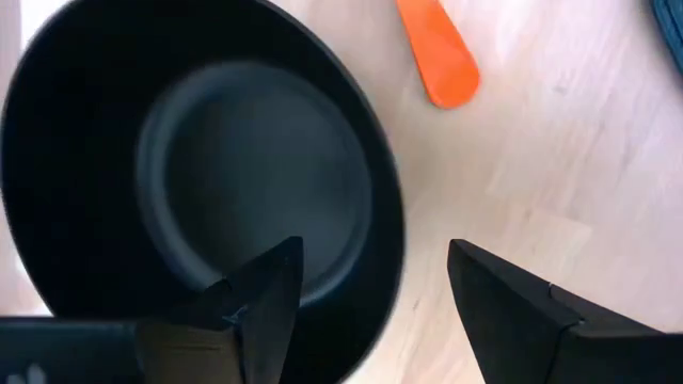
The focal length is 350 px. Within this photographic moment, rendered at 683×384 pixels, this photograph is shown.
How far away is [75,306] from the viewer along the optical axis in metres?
0.143

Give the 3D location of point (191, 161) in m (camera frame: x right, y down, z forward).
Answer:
(-0.079, -0.017, 0.177)

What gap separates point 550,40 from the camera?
0.445 ft

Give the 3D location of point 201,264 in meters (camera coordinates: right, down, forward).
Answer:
(-0.078, 0.037, 0.187)

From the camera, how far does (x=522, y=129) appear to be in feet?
0.474

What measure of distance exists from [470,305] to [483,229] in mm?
76

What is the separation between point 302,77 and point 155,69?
6.3 cm

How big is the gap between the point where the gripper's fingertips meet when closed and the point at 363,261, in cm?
5.1

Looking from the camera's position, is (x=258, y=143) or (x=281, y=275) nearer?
(x=281, y=275)

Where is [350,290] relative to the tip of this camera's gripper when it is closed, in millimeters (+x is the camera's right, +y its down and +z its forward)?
(-7, 25, 49)

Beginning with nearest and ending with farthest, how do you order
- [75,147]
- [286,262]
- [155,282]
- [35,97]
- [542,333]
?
1. [542,333]
2. [286,262]
3. [35,97]
4. [75,147]
5. [155,282]

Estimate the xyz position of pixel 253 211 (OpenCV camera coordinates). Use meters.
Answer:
(-0.047, 0.008, 0.177)

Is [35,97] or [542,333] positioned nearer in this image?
[542,333]

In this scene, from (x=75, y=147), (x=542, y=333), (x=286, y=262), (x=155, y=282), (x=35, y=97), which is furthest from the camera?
(x=155, y=282)

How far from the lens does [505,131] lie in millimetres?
146

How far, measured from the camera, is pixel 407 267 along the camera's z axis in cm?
16.9

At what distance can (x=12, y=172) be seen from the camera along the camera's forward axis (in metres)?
0.130

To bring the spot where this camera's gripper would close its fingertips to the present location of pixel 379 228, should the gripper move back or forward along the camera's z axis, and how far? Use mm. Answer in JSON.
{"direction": "forward", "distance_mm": 42}

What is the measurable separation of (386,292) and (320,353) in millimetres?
42

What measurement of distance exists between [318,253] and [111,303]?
96 millimetres

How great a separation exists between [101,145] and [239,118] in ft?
0.204

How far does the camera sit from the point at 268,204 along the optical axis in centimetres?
17.4

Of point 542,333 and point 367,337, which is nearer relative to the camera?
point 542,333

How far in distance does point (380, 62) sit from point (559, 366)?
0.130m

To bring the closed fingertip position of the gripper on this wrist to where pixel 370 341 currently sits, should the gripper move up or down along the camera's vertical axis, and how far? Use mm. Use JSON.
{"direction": "down", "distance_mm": 33}

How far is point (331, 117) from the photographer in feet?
0.514

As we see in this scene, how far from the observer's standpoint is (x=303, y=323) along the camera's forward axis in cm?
16.4
